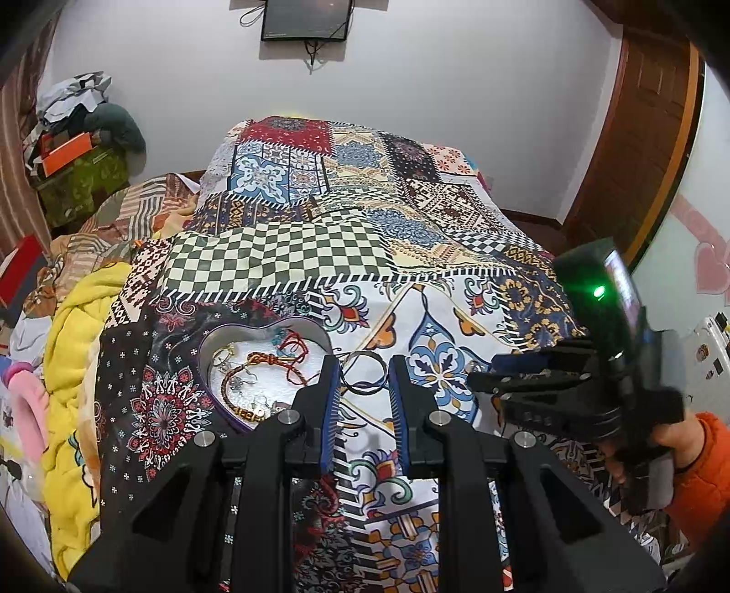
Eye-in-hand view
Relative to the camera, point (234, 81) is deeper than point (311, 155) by 35.3 cm.
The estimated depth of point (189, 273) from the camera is 24.8 cm.
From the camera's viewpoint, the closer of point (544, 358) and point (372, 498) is point (372, 498).
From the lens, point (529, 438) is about 6.4 cm away.
